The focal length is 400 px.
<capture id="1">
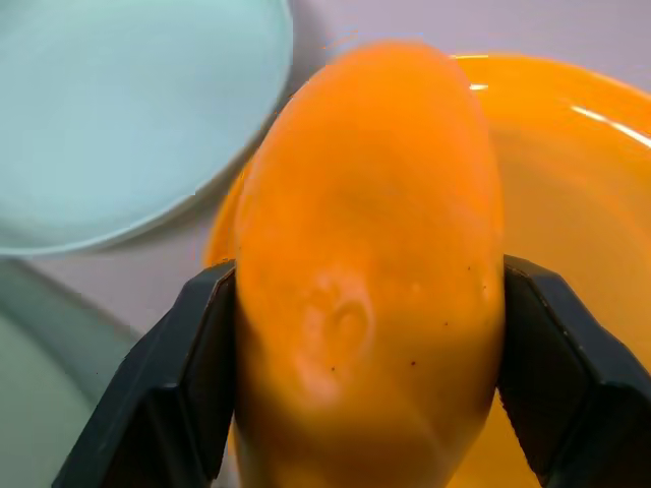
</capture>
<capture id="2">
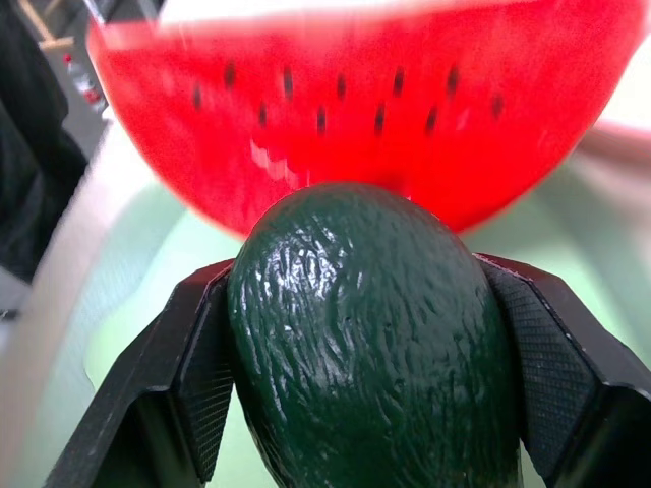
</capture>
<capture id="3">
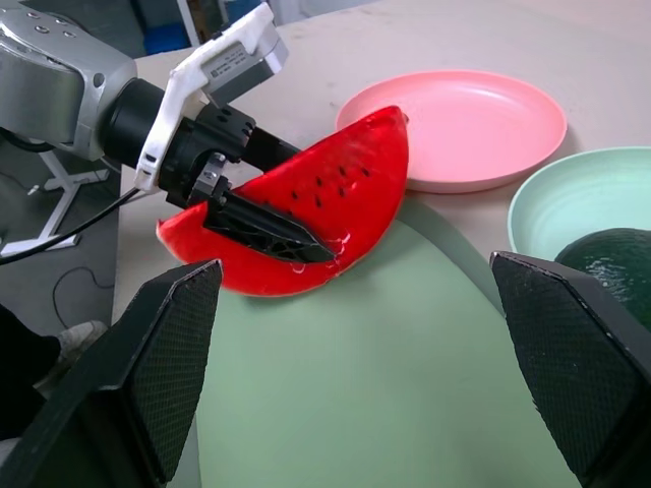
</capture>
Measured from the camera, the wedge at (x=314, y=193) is 9.2 inches away.
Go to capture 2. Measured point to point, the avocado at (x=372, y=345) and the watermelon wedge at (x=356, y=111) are 3.1 inches apart.
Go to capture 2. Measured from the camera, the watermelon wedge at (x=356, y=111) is 4.6 inches away.
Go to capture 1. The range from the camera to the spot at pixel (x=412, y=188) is 2.8 inches.
